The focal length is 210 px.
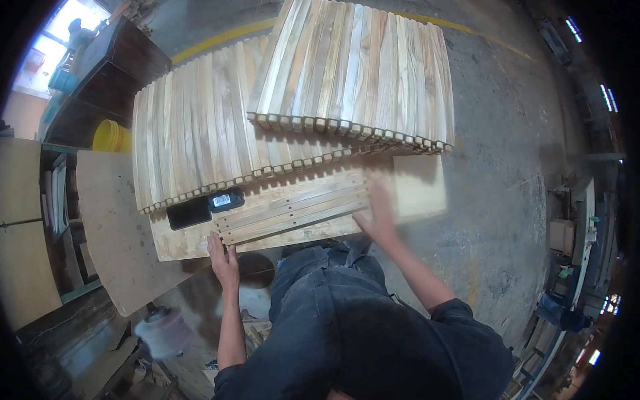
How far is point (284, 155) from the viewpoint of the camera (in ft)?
1.606

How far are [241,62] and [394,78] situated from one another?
42.1 centimetres

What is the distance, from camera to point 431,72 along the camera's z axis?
0.430 m

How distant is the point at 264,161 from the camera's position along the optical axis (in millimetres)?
485

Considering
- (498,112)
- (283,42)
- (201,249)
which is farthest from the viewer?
(498,112)

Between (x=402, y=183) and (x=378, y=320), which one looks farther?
(x=402, y=183)

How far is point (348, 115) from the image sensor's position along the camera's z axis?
0.417 m

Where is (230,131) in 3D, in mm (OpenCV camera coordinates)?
(-224, -176, 480)

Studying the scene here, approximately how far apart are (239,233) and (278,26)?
0.575 m

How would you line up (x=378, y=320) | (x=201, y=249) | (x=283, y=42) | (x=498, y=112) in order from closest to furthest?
(x=378, y=320) → (x=283, y=42) → (x=201, y=249) → (x=498, y=112)

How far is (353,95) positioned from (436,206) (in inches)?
16.77

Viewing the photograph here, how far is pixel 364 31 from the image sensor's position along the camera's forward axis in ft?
1.377

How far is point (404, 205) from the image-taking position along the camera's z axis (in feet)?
1.919

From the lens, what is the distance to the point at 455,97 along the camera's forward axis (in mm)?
1524

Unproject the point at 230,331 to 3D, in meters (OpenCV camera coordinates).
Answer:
(-0.216, 0.319, 0.402)

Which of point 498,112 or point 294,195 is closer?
point 294,195

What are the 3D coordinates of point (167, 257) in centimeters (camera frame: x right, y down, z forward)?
(-51.3, 18.7, 55.3)

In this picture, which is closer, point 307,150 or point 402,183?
point 307,150

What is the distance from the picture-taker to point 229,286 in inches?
19.17

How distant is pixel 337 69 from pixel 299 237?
44.5 cm

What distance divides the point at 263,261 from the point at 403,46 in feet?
4.731

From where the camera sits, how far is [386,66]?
0.422 m

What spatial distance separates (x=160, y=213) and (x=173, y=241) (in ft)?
0.338
